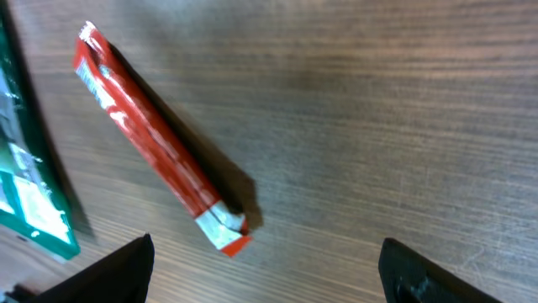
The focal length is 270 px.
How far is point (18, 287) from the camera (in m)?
0.453
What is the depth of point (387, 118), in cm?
11.0
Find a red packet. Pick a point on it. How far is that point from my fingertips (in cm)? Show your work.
Where the fingertips would meet: pixel (265, 251), depth ≈ 9.5 cm
Red packet: pixel (122, 99), depth ≈ 14.9 cm
Ahead = object depth − fingertip depth = 14.9 − 9.5 = 5.4 cm
Right of the fingertips ≈ -7.9 cm
Down from the fingertips ≈ -6.3 cm
Straight-line distance = √(ahead² + right² + down²) = √(5.4² + (-7.9)² + (-6.3)²) = 11.5 cm
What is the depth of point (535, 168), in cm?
9.8
